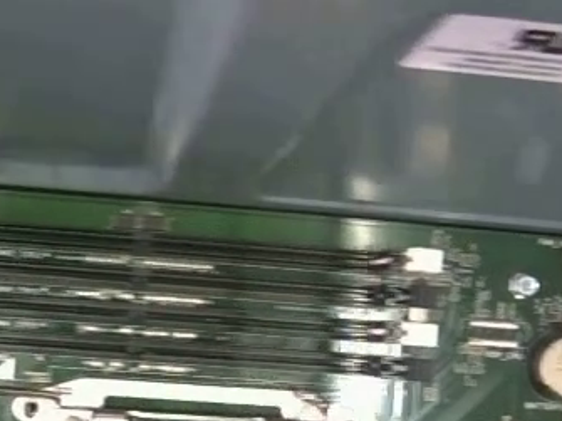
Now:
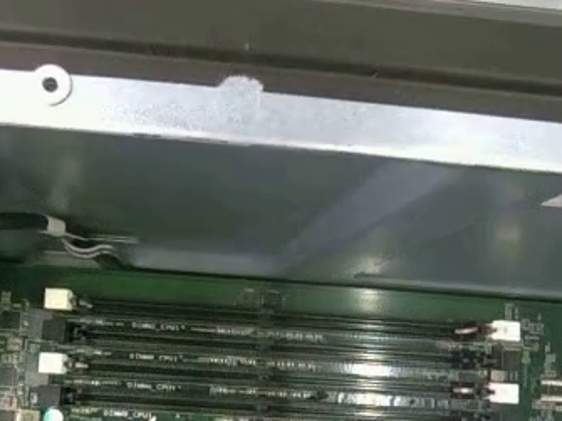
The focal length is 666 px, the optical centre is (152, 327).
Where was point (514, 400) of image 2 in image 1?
[434, 343]
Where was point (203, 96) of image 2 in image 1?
out of view
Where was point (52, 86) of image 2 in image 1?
out of view
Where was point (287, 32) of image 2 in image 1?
out of view
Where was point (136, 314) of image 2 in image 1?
out of view
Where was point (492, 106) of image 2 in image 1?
out of view
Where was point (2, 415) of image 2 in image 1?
out of view
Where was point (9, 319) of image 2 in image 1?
out of view
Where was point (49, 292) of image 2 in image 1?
out of view
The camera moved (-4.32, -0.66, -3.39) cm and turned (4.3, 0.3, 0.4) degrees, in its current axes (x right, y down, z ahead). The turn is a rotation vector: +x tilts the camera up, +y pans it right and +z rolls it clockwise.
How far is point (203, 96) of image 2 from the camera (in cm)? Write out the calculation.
Same point in image 1: out of view, so can't triangulate
Estimated depth ~ 8.1 cm
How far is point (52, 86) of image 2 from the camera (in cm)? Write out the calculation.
Same point in image 1: out of view, so can't triangulate
Estimated depth ~ 8.0 cm
